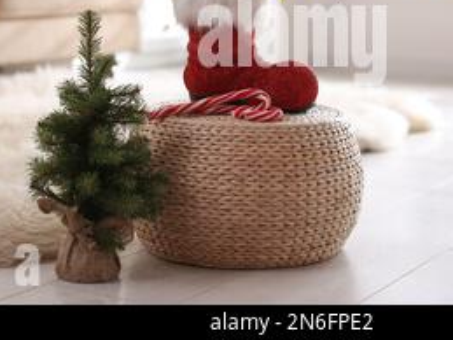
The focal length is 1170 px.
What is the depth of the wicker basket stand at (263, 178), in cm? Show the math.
Edges: (137, 224), (356, 223)
True span ≈ 32.4 cm
Apparent span = √((356 - 137)² + (224 - 223)²) = 219 px
Depth = focal length · true span / apparent span = 1170 · 32.4 / 219 = 173.1 cm
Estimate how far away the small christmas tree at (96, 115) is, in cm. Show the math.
Edges: (96, 14), (96, 244)
True span ≈ 32.4 cm
Apparent span = 244 - 14 = 230 px
Depth = focal length · true span / apparent span = 1170 · 32.4 / 230 = 164.8 cm
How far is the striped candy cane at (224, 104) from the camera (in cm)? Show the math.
Edges: (150, 111), (284, 113)
True span ≈ 20.4 cm
Apparent span = √((284 - 150)² + (113 - 111)²) = 134 px
Depth = focal length · true span / apparent span = 1170 · 20.4 / 134 = 178.1 cm
